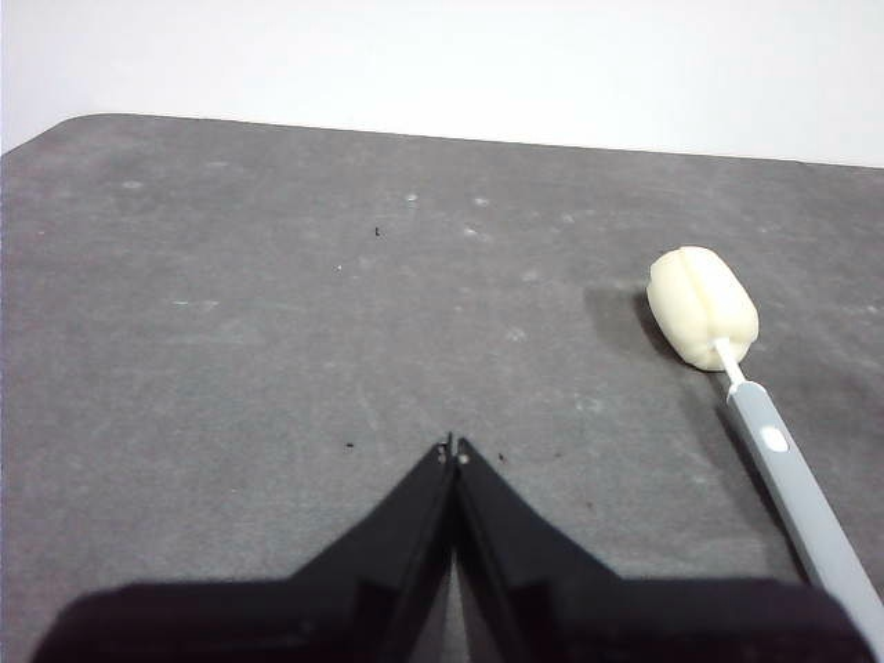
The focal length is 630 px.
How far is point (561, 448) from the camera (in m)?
0.309
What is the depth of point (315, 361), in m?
0.353
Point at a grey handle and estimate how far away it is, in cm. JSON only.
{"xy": [833, 567], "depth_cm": 24.4}
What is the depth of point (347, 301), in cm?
41.0
